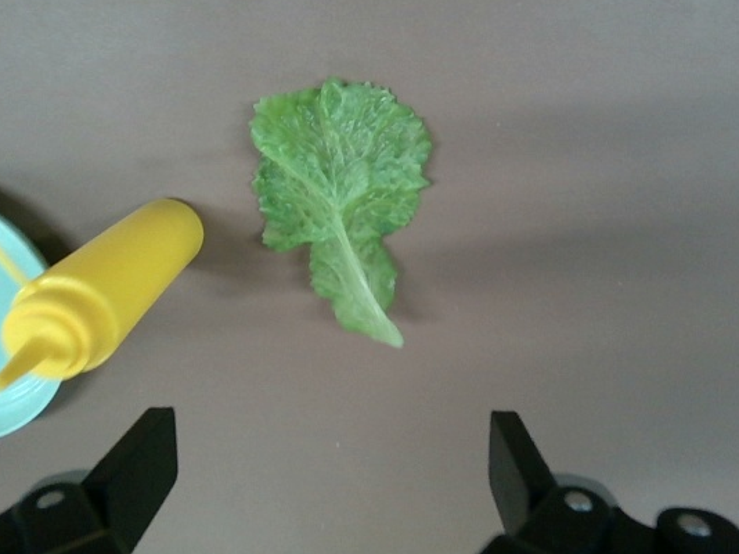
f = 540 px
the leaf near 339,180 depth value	0.336 m
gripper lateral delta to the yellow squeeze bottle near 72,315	Left by 0.114 m
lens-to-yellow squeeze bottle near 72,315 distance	0.222 m
